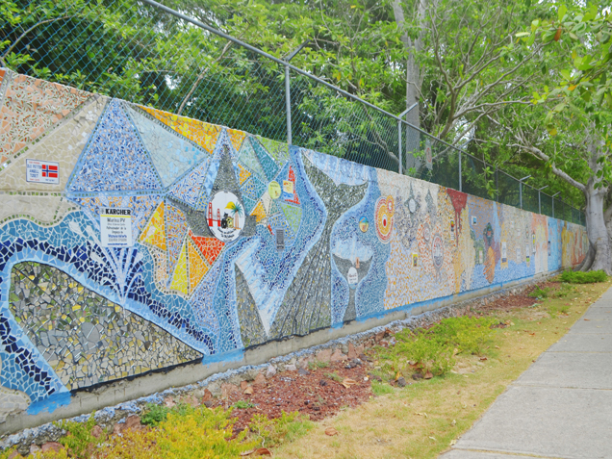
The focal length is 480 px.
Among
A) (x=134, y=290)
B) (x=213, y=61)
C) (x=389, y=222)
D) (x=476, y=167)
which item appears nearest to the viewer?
(x=134, y=290)

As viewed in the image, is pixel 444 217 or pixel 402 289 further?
pixel 444 217

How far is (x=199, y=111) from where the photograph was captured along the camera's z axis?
4784mm

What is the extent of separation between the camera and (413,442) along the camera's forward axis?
3.40m

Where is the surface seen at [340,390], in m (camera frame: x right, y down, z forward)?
(0.33, 1.53, 4.61)

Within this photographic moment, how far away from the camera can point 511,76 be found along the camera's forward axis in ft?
34.2

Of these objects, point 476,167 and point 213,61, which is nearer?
point 213,61

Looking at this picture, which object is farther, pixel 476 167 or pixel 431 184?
pixel 476 167

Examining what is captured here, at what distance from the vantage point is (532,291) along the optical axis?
13.8 m

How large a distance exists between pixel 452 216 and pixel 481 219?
1988mm

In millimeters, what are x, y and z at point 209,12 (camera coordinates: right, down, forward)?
(-2038, -4587, 10239)

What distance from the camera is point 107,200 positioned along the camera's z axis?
3.47m

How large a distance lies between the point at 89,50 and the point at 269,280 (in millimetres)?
2688

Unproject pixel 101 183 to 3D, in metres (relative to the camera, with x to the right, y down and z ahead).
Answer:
(-1.45, -0.33, 3.45)

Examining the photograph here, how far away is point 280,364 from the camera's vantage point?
193 inches

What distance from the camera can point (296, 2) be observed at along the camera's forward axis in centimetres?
1254

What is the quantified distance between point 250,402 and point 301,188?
2.46 m

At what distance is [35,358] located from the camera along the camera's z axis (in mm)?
2997

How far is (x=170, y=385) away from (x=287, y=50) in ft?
19.5

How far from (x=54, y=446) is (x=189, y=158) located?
2.34m

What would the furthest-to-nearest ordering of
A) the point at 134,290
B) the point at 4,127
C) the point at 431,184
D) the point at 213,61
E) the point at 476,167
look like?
the point at 476,167 → the point at 431,184 → the point at 213,61 → the point at 134,290 → the point at 4,127

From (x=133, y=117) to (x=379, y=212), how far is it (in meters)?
4.21

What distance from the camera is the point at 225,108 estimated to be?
15.8 feet
